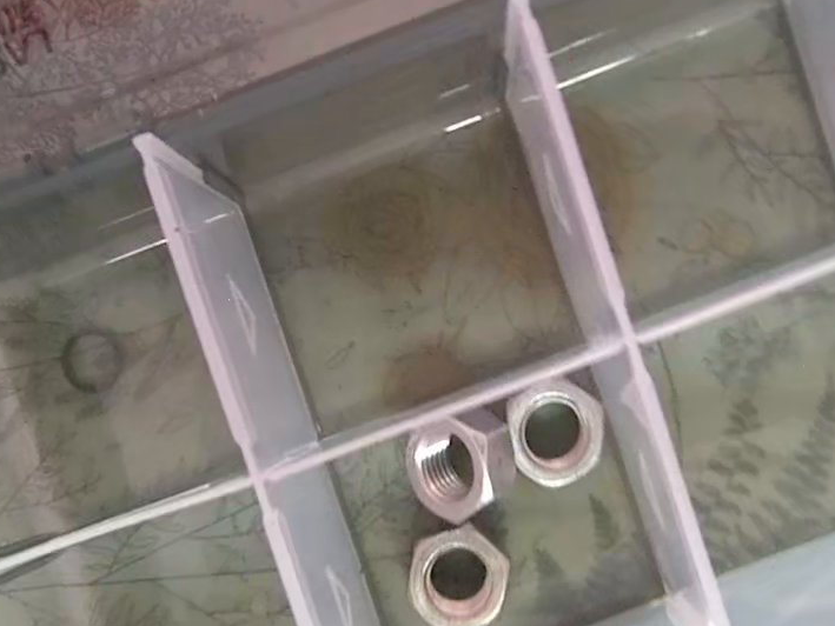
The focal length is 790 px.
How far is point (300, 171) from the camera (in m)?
0.193
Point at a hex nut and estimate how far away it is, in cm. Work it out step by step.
Position in the image: (555, 417)
Edges: (549, 380), (567, 485)
Size in pixels = sqrt((567 - 549)**2 + (485 - 380)**2) = 107 px
Actual size ~ 2.4 cm
Distance = focal length * actual size / size in pixels = 790 * 2.4 / 107 = 17.7 cm
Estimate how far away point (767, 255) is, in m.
0.195
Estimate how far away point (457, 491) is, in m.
0.192
